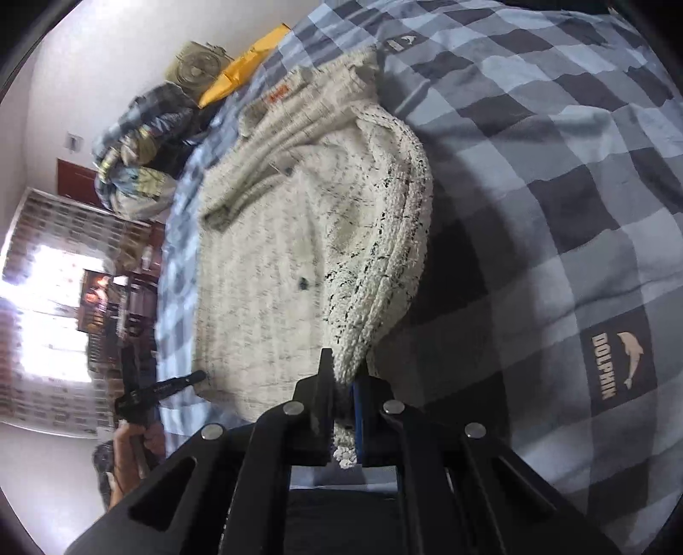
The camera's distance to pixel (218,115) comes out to 28.7 in.
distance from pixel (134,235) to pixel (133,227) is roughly 4.4 in
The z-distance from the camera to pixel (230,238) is 14.7 in.
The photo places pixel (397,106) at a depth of 9.7 in.
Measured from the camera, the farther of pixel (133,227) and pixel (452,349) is pixel (133,227).
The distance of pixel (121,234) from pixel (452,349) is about 128.9 in.
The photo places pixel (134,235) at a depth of 88.2 in.
